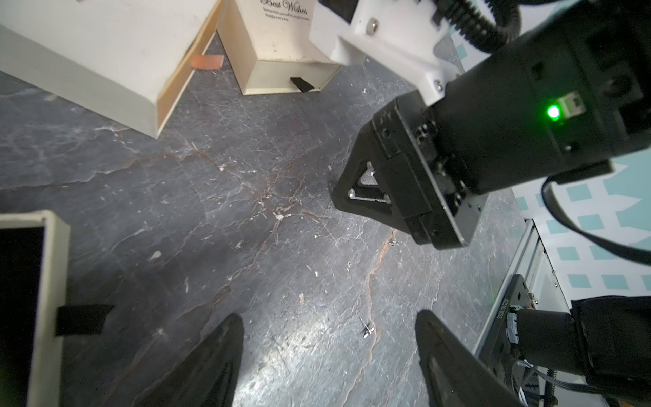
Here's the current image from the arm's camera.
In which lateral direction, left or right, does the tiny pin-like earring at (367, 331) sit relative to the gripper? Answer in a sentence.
From the hand's current position, the tiny pin-like earring at (367, 331) is to the right.
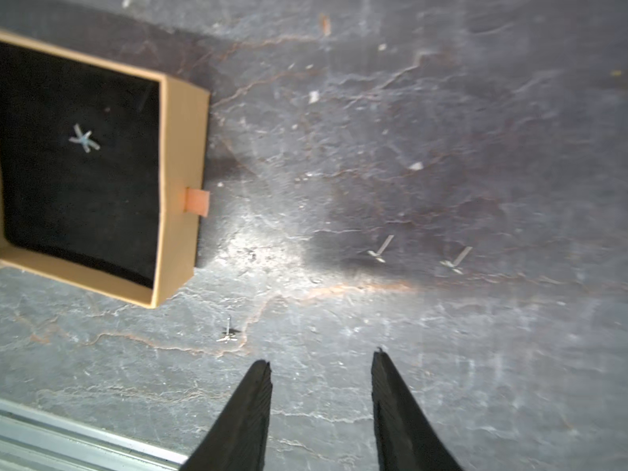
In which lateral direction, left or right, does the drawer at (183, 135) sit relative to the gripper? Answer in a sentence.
From the hand's current position, the drawer at (183, 135) is to the left.
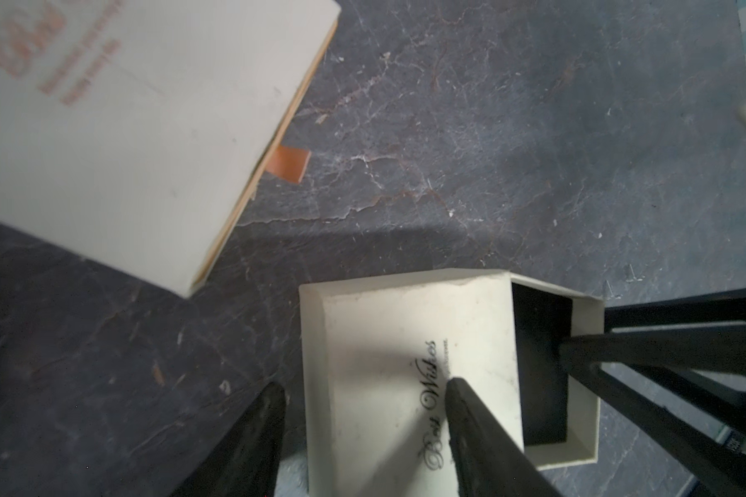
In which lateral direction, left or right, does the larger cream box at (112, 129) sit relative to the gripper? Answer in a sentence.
From the hand's current position, the larger cream box at (112, 129) is to the left.
